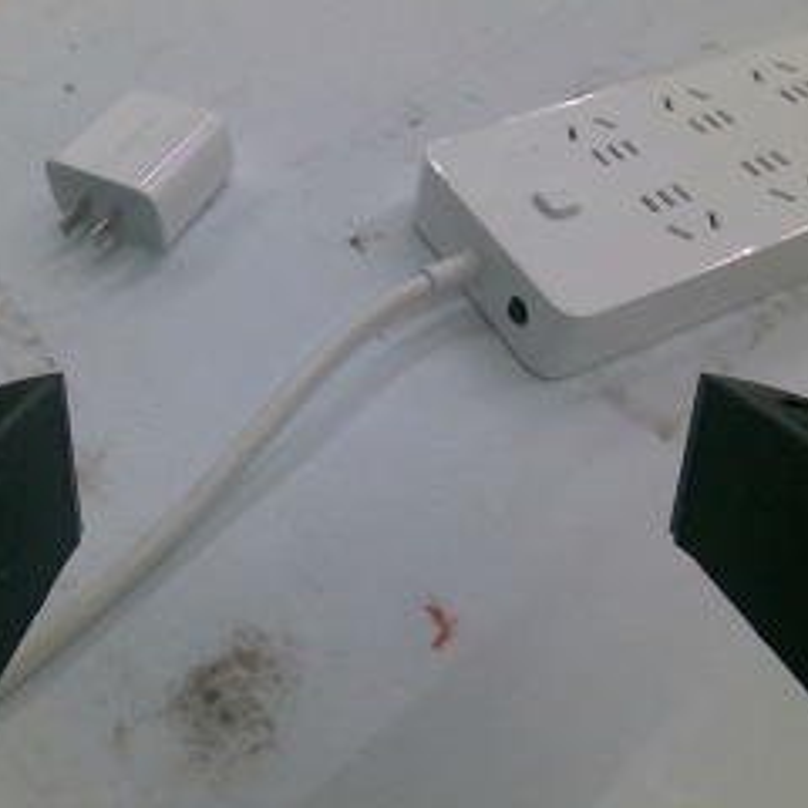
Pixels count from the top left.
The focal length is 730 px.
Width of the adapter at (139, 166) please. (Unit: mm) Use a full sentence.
The adapter at (139, 166) is roughly 61 millimetres across.

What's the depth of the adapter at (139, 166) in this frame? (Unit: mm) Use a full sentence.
The adapter at (139, 166) sits 243 millimetres from the camera.

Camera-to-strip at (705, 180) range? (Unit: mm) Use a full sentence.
The distance from the camera to the strip at (705, 180) is 235 millimetres.

